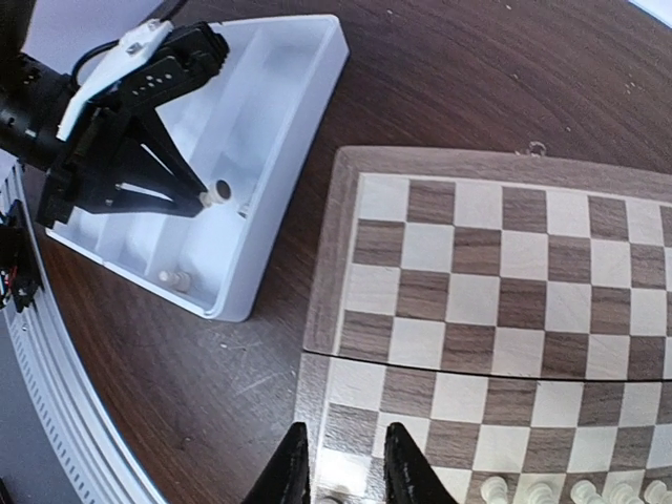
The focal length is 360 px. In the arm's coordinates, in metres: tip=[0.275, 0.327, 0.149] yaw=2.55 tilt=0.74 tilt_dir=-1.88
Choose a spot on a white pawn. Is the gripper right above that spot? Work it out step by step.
White pawn: at (494, 488)
Spot straight below the gripper: (394, 395)
Gap right in the image ≈ 0.058 m
Gap up in the image ≈ -0.060 m
Image right, in the arm's axes = (cos(yaw), sin(yaw)) = (cos(2.55), sin(2.55)) = (-0.830, 0.558)
Image up, in the arm's axes = (-sin(yaw), cos(yaw)) = (-0.558, -0.830)
Move = gap right × image right + gap up × image up = 0.058 × (-0.830, 0.558) + (-0.060) × (-0.558, -0.830) = (-0.015, 0.082) m
Target = tip + move = (0.275, 0.327) + (-0.015, 0.082) = (0.260, 0.409) m
Length of the move = √((-0.015)² + 0.082²) = 0.083 m
Lined up (within 0.02 m)? 0.083 ≥ 0.02, so no
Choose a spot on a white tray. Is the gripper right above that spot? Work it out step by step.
White tray: at (244, 130)
Spot straight below the gripper: (394, 395)
Gap right in the image ≈ -0.124 m
Gap up in the image ≈ 0.218 m
Image right, in the arm's axes = (cos(yaw), sin(yaw)) = (cos(2.55), sin(2.55)) = (-0.830, 0.558)
Image up, in the arm's axes = (-sin(yaw), cos(yaw)) = (-0.558, -0.830)
Move = gap right × image right + gap up × image up = -0.124 × (-0.830, 0.558) + 0.218 × (-0.558, -0.830) = (-0.019, -0.250) m
Target = tip + move = (0.275, 0.327) + (-0.019, -0.250) = (0.256, 0.077) m
Length of the move = √((-0.019)² + (-0.250)²) = 0.251 m
Lined up (within 0.02 m)? 0.251 ≥ 0.02, so no
